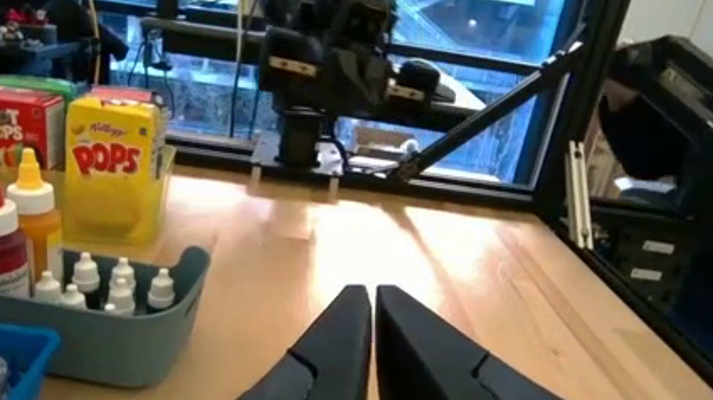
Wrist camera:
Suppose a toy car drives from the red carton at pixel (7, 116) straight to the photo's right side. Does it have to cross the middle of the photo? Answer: yes
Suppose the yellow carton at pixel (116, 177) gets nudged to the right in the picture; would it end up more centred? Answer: yes
